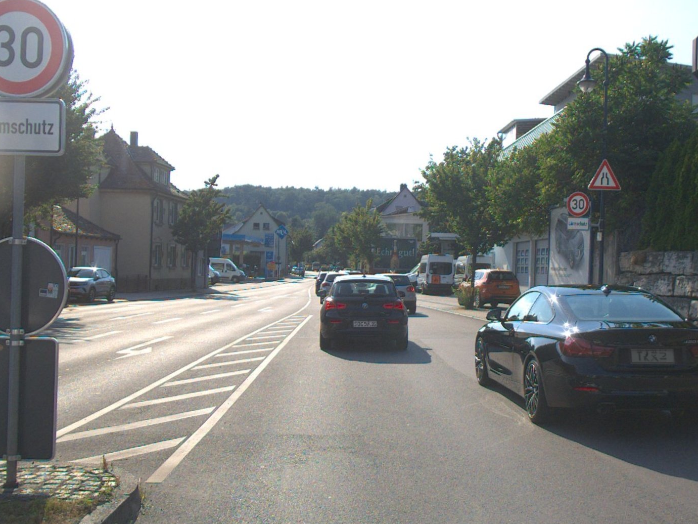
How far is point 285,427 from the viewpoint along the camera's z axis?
27.2 feet

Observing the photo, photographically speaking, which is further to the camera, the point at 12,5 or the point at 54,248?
the point at 54,248

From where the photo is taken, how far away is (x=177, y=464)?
6632 millimetres

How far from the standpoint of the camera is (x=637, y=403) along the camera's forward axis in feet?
23.8

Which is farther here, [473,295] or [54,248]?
[54,248]

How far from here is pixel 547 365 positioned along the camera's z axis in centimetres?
814

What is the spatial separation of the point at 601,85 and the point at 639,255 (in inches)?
198

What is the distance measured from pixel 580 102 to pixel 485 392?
42.6 feet

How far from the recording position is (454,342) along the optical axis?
18.0 m

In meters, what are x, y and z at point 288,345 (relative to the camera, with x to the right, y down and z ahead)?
(-1.28, 1.68, 17.30)

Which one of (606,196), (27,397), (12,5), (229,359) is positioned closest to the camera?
(12,5)

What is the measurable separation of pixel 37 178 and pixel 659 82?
20.6m

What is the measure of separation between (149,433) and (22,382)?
4.45 metres

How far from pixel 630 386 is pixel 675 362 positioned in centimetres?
50

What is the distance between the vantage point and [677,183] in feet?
60.9

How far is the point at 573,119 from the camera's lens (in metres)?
21.6

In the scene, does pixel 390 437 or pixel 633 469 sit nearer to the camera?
pixel 633 469

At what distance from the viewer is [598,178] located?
20.5 m

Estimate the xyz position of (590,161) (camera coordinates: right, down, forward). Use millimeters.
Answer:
(6266, -2478, 21035)

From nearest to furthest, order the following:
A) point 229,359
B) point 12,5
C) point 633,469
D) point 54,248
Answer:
point 12,5, point 633,469, point 229,359, point 54,248

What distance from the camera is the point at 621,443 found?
7406 mm

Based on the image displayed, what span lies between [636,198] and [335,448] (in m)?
15.6

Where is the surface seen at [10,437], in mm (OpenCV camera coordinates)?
(-3208, 1582, 7818)
